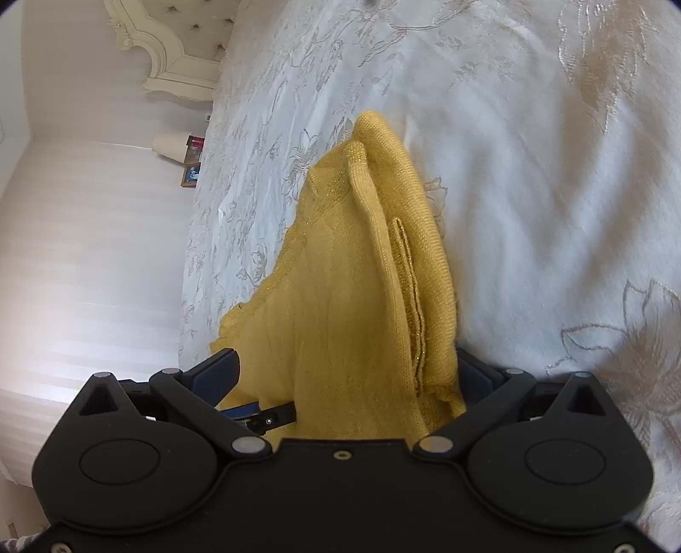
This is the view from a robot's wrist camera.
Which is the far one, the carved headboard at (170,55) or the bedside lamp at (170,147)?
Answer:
the bedside lamp
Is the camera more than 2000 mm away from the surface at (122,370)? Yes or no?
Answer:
no
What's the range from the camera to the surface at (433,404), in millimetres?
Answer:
around 111 mm
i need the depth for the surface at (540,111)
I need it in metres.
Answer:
around 0.084 m
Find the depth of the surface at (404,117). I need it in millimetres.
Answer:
around 149 mm
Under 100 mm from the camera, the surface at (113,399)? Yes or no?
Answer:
yes
